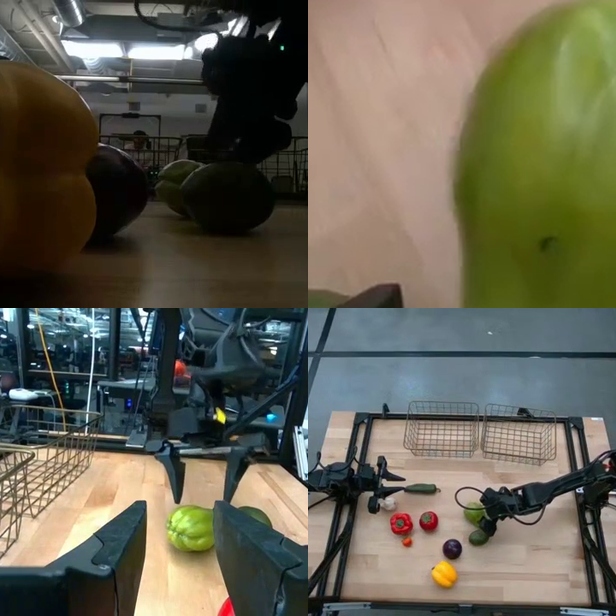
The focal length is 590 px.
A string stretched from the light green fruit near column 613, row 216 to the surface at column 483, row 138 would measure 3 cm.
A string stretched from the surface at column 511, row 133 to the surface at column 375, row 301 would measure 5 cm.
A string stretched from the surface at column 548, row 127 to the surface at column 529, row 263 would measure 3 cm.
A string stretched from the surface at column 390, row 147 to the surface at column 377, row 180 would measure 1 cm.
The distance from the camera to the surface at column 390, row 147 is 19 cm.
